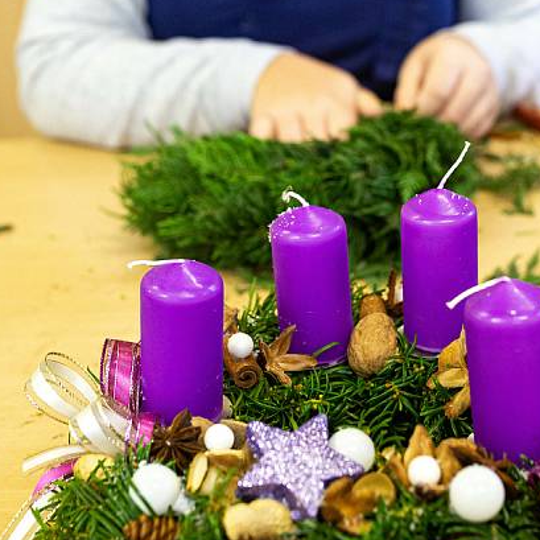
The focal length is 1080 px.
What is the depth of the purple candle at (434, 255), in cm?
52.4
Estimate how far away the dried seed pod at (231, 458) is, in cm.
45.8
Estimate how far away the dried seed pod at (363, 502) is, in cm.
43.5
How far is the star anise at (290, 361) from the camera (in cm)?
52.8
